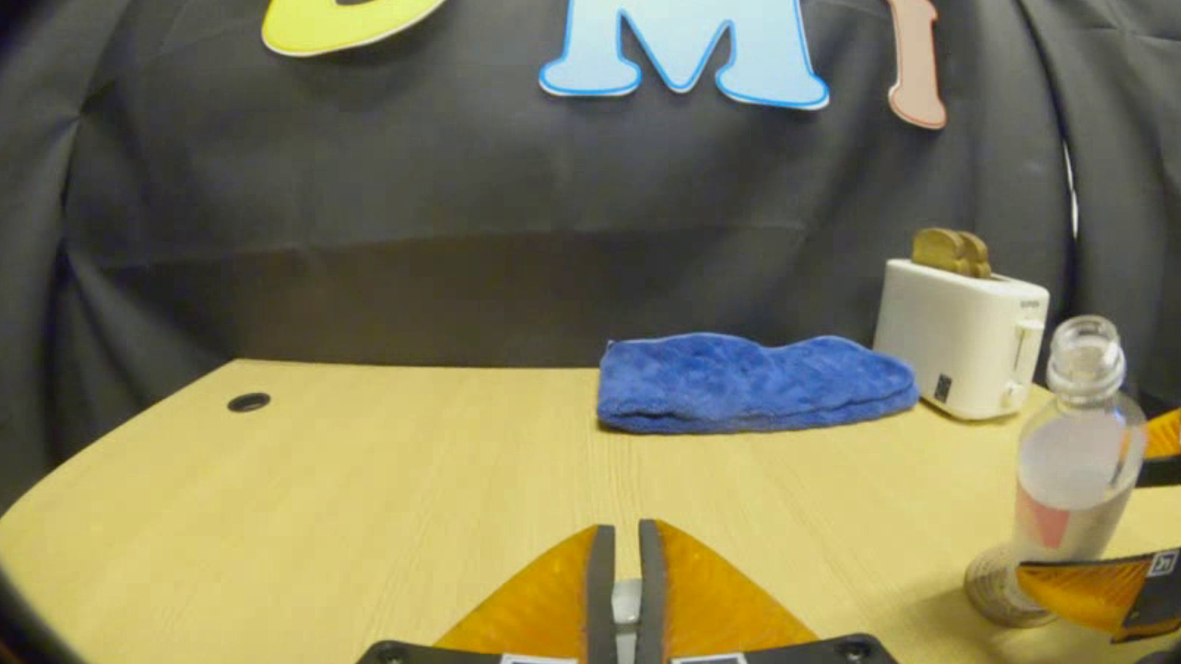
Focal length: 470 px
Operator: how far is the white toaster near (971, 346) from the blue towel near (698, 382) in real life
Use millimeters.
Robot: The direct distance between the blue towel near (698, 382) and the white toaster near (971, 346) works out to 299 millimeters.
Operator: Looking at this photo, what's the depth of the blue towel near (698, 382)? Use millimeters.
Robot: The camera sees the blue towel near (698, 382) at a depth of 487 millimeters.
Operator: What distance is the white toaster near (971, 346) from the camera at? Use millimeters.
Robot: The white toaster near (971, 346) has a depth from the camera of 385 millimeters.
